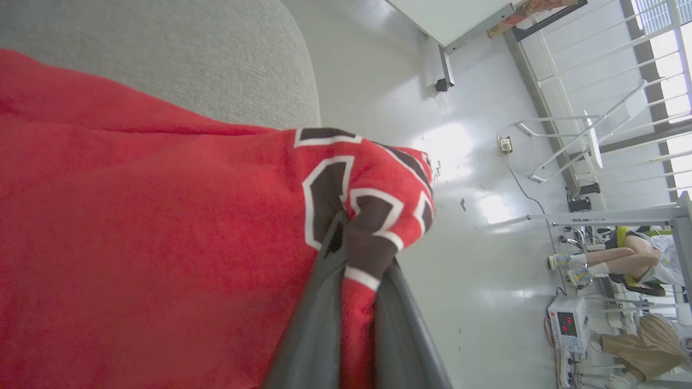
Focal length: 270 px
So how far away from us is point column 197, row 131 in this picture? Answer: 13.8 cm
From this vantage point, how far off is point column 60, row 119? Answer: 11.4 cm
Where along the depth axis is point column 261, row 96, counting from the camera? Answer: 22.0 cm
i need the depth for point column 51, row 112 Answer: 11.2 cm
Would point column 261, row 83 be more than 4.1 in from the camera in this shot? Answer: Yes
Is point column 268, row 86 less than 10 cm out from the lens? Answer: No
